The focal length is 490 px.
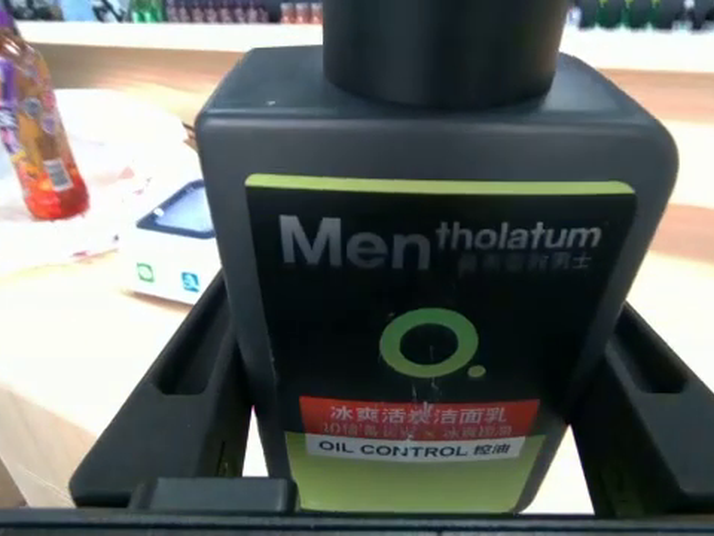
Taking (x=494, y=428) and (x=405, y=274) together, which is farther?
(x=494, y=428)

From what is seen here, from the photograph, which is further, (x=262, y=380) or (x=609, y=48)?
(x=609, y=48)

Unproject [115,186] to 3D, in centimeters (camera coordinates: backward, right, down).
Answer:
(-67.0, -33.0, -11.1)

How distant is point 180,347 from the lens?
0.298 ft

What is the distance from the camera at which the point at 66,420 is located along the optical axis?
352 mm

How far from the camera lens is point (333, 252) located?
0.070m

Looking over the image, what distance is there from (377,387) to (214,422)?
0.028 metres

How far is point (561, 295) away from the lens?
7.3 cm

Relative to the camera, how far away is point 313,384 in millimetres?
86

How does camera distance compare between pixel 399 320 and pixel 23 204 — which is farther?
pixel 23 204

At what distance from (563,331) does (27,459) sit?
541 millimetres

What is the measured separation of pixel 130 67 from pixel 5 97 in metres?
0.391

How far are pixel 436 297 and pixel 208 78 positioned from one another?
0.819 metres

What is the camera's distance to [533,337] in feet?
0.257

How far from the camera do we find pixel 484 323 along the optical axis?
0.076m

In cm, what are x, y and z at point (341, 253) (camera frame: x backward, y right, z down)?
(-7.0, -0.2, -0.2)

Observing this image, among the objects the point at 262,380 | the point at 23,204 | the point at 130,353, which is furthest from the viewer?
the point at 23,204

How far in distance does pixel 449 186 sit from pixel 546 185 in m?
0.013

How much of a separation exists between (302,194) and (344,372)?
0.112 ft

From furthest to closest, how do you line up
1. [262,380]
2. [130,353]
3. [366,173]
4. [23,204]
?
[23,204]
[130,353]
[262,380]
[366,173]

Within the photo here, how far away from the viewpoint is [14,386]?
367 mm

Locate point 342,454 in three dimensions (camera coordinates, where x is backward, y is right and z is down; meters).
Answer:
(-0.099, -0.003, 0.038)

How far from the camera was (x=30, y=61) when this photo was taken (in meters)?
0.515
